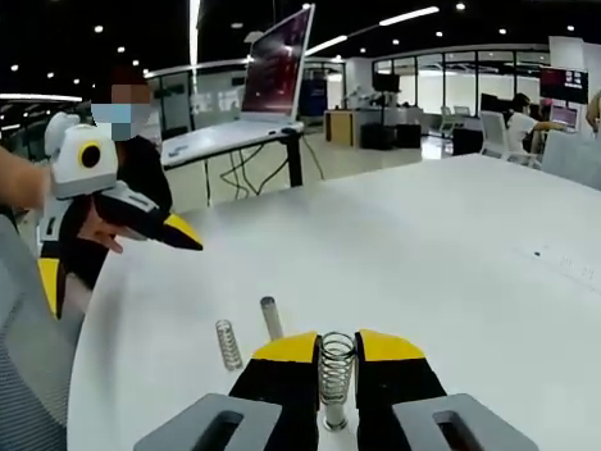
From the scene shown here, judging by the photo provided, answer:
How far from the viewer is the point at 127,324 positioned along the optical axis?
0.821ft

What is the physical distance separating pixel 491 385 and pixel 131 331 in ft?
1.133

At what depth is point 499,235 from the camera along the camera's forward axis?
0.343 m

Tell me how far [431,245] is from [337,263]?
0.446ft

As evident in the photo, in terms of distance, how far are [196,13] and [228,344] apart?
4417 millimetres

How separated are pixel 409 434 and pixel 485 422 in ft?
0.064

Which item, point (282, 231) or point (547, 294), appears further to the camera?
point (282, 231)

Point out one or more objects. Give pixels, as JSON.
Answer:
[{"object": "spring", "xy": [338, 381]}]

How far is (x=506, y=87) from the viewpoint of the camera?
144.62 inches

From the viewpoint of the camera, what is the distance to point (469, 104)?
4.420 meters

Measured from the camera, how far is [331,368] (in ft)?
0.366

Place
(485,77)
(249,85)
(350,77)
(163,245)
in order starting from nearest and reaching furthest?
(163,245)
(249,85)
(485,77)
(350,77)

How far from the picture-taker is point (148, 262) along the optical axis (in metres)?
0.377

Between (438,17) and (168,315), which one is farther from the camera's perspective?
(438,17)

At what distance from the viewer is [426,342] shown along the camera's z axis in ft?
0.667

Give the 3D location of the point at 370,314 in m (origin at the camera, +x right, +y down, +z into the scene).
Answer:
(0.067, 0.087, 0.248)

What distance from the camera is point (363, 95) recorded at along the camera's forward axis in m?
4.967

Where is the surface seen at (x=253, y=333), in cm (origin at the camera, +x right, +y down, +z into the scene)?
(-4.6, 10.2, 24.1)
